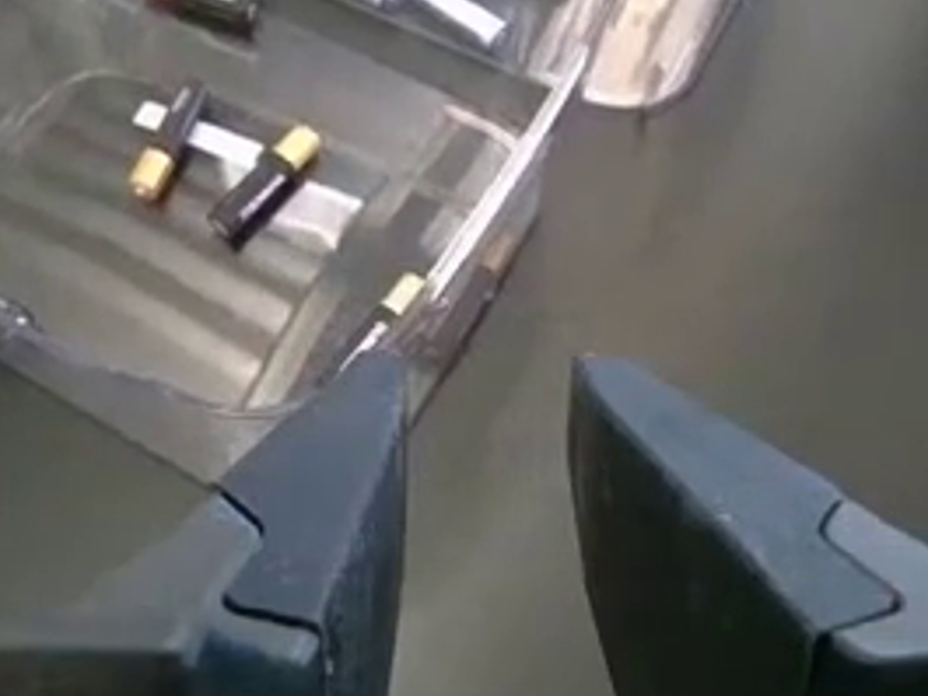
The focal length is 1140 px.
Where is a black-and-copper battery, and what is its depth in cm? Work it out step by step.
Position in the image: (253, 201)
Edges: (218, 236), (314, 133)
Apparent size = √((314 − 218)² + (236 − 133)²) = 141 px
Actual size ≈ 4.7 cm
Depth = focal length × actual size / apparent size = 1140 × 4.7 / 141 = 38.0 cm
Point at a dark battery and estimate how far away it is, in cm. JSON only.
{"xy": [159, 162], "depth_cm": 35.9}
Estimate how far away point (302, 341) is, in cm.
33.6
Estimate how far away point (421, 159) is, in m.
0.37
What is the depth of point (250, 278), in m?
0.35
